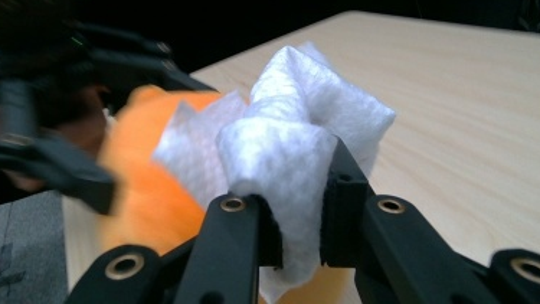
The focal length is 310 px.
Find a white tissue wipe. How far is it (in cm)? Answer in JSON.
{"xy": [275, 152], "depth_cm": 7.4}
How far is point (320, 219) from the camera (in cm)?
8.1
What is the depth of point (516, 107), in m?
0.303
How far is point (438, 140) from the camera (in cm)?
28.5
